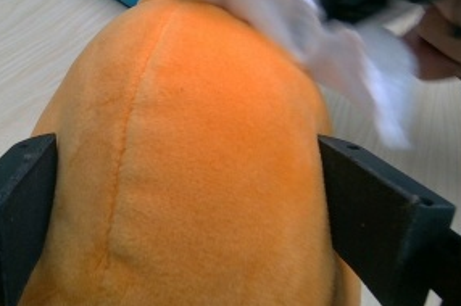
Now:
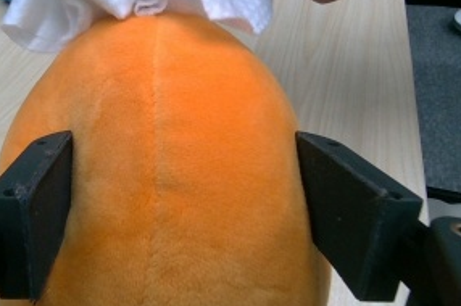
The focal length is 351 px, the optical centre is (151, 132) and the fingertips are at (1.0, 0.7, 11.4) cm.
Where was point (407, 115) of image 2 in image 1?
[455, 179]
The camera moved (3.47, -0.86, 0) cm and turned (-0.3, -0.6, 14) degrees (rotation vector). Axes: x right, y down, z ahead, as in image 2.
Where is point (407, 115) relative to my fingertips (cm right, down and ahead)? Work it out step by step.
Match in image 1: (455, 179)
Lens distortion: small
With the camera's turn undone = (455, 179) rotated by (0.3, 0.6, -14) degrees = (464, 102)
Parallax in x = 464 - 407 = 57 px
Pixels from centre = 464 - 151 = 313 px
Depth = (focal length * move right - pixels from centre * move ahead) / parallax = (351 * 3.47 - 313 * 0) / 57 = (1217.97 - 0) / 57 = 1217.97 / 57 = 21.4 cm
Right of the camera = (x - centre x) * depth / focal length = (407 - 151) * 21.4 / 351 = 15.6 cm
Down from the camera = (y - centre y) * depth / focal length = (115 - 132) * 21.4 / 351 = -1.0 cm
Offset = (right, down, depth) - fingertips = (15.6, -1.0, 21.4) - (1.0, 0.7, 11.4) = (14.6, -1.7, 10.0) cm
If I closed now, would that point be between the fingertips? no
